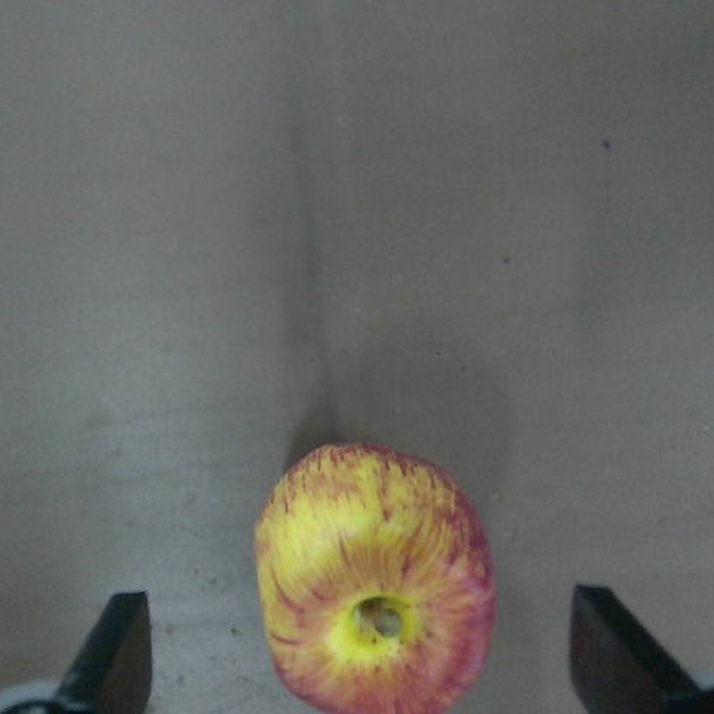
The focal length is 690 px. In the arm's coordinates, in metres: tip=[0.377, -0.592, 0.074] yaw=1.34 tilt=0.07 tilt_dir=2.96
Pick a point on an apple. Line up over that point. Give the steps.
Apple: pixel (377, 573)
Where the gripper would land: (354, 595)
Offset right in the image ≈ 0.006 m
Offset up in the image ≈ 0.005 m
Image right, in the arm's axes = (cos(yaw), sin(yaw)) = (cos(1.34), sin(1.34)) = (0.229, 0.973)
Image up, in the arm's axes = (-sin(yaw), cos(yaw)) = (-0.973, 0.229)
Move = offset right × image right + offset up × image up = 0.006 × (0.229, 0.973) + 0.005 × (-0.973, 0.229) = (-0.003, 0.007) m
Target = tip + move = (0.377, -0.592) + (-0.003, 0.007) = (0.374, -0.585) m
Length of the move = √((-0.003)² + 0.007²) = 0.008 m
Lined up already (within 0.02 m)? 0.008 < 0.02, so yes
